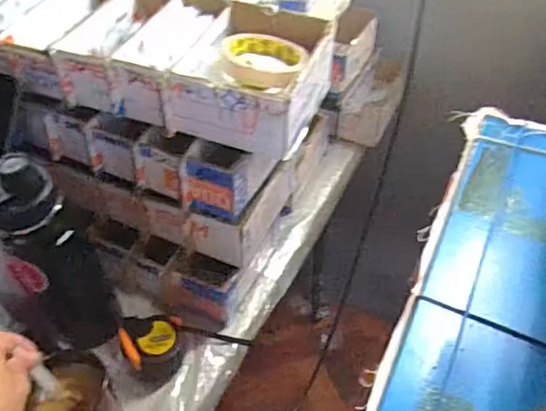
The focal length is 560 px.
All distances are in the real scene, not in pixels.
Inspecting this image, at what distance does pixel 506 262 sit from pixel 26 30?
1.870ft

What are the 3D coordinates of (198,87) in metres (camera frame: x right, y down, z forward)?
(-0.073, -0.116, 0.553)

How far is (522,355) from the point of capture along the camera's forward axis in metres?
0.478

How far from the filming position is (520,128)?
0.685 metres

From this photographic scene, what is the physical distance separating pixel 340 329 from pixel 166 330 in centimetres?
59.8

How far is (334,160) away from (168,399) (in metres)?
0.454

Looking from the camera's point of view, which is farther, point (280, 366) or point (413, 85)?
point (280, 366)

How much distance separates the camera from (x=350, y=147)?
938 millimetres

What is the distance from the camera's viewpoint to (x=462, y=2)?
0.825 metres

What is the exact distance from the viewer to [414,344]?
1.615 feet

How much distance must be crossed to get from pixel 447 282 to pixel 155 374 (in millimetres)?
357

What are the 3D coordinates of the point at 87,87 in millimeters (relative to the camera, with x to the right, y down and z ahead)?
(-197, -125, 599)

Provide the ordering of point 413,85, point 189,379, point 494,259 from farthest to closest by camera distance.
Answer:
1. point 413,85
2. point 189,379
3. point 494,259

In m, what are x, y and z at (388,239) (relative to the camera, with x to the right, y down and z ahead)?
(0.219, 0.063, 1.068)

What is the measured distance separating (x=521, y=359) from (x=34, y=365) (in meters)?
0.439

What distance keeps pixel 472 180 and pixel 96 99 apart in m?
0.423

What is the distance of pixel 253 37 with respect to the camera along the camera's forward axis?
0.636 m

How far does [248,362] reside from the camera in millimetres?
1521

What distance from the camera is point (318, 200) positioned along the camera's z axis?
878mm

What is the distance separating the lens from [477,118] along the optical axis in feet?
2.313

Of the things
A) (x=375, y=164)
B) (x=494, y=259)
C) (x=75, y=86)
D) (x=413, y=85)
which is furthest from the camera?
(x=375, y=164)

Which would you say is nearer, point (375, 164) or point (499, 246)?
point (499, 246)

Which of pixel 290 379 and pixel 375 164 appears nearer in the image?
pixel 375 164
